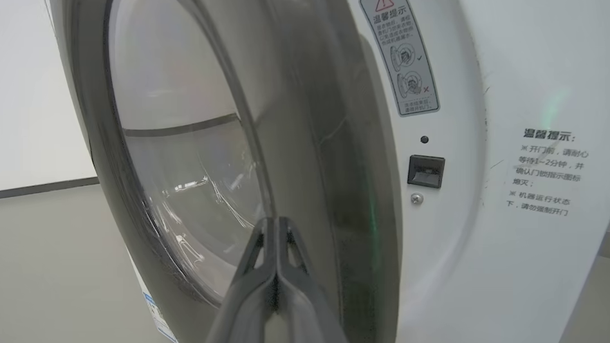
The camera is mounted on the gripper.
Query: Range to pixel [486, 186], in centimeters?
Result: About 20.4cm.
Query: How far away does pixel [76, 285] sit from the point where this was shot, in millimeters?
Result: 810mm or so.
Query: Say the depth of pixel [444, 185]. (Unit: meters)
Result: Maybe 0.229m.
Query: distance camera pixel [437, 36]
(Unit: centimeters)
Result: I'd say 19.9cm.
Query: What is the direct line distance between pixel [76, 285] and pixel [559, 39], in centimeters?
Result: It's about 107.7cm.
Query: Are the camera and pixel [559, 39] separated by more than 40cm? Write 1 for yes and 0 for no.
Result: 0
